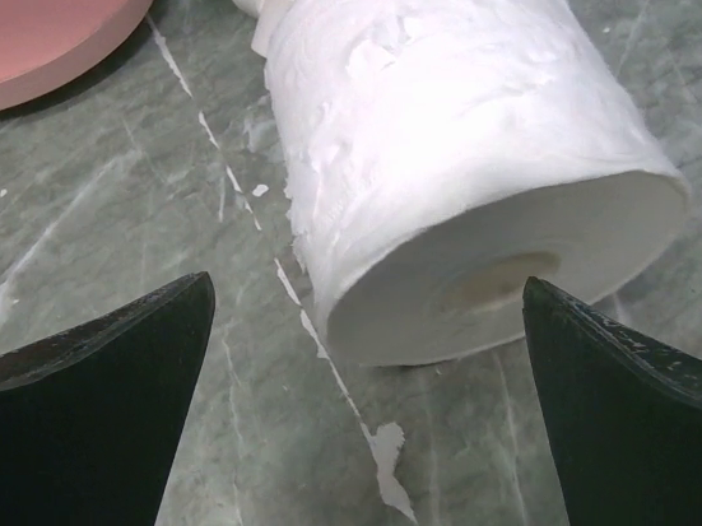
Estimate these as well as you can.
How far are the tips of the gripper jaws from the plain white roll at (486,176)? 4.8 cm.
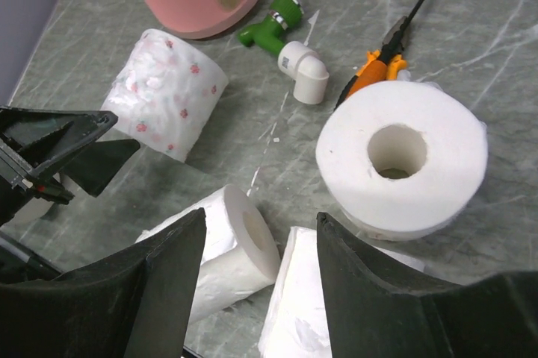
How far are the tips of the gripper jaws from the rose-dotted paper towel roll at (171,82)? 23.3 cm.
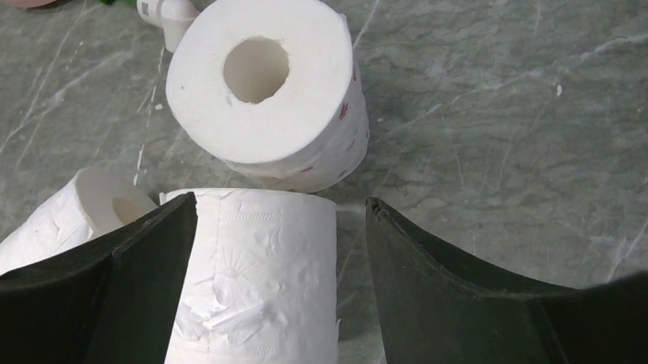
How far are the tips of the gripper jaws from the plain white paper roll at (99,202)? 16.5 cm.
